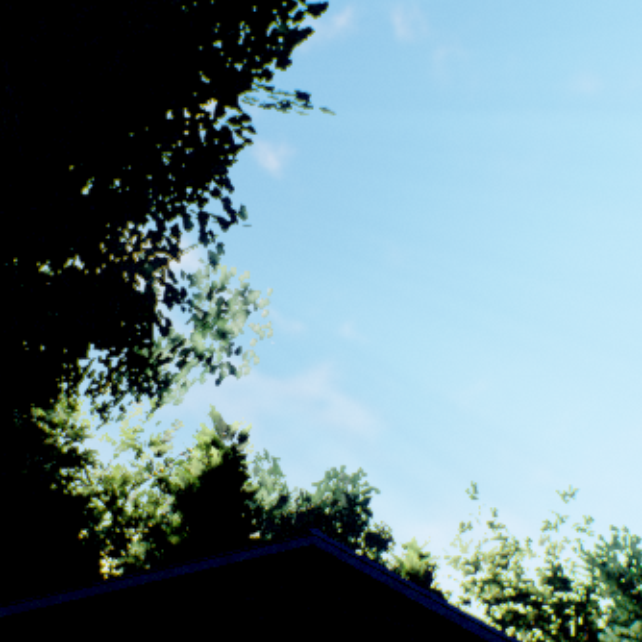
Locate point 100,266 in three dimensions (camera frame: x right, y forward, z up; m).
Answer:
(-10.69, 28.31, 2.57)

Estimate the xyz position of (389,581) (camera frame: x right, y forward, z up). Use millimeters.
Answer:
(934, 9203, -3918)

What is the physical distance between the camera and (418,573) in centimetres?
5567

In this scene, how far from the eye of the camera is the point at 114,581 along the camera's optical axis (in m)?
8.75

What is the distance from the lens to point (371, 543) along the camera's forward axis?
7241 centimetres

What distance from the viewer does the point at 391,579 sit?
363 inches

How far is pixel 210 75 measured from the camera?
56.1 ft

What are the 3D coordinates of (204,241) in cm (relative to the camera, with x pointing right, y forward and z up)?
(-353, 1772, 228)

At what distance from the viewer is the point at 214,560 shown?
359 inches

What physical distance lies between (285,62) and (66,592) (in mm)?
13412

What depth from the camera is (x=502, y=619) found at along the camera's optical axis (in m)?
50.7

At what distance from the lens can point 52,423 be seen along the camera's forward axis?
111 feet

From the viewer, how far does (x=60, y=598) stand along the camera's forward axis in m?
8.52
